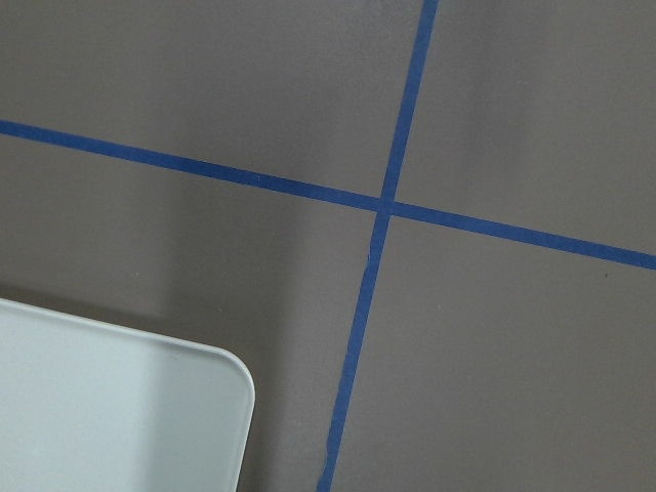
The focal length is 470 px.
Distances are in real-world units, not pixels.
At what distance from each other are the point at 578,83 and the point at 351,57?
0.162m

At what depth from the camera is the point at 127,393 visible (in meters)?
0.348

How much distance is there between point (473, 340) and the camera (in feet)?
1.131

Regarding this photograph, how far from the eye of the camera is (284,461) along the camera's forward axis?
1.155 feet

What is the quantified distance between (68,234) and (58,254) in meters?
0.017

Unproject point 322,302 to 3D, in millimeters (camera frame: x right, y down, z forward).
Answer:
(-4, 43, 346)

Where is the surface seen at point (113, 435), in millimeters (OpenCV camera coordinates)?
(-160, 142, 351)

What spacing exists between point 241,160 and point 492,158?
0.180 m

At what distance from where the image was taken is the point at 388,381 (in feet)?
1.141

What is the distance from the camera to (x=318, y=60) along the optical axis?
1.103 ft

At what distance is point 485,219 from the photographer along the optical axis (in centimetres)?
34.0

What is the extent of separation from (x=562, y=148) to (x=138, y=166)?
0.997ft

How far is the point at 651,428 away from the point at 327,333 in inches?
9.78

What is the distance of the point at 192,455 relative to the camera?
1.148 feet

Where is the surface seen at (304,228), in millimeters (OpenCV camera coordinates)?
(-17, -12, 343)

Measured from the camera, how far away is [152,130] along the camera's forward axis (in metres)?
0.342

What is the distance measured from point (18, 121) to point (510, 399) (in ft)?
1.356

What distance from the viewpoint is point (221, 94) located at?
0.339m
